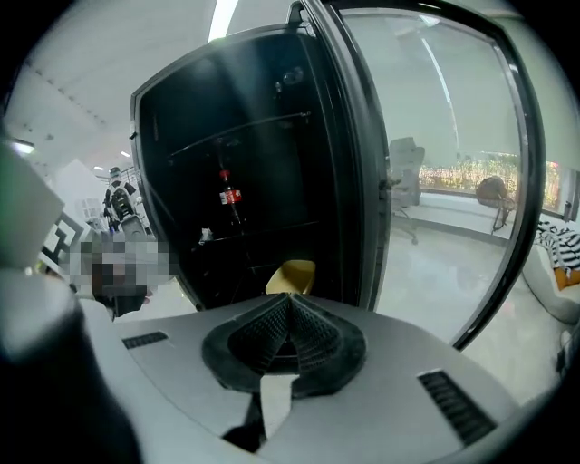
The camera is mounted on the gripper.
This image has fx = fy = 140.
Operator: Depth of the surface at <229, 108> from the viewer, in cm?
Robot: about 20.2 cm
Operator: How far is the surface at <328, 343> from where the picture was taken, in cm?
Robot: about 6.6 cm
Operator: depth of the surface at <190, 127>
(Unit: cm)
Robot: about 19.3 cm
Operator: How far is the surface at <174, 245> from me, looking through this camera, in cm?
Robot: about 21.9 cm
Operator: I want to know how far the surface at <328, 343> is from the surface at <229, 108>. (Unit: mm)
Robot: about 366 mm
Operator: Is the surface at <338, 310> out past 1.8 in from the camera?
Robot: yes
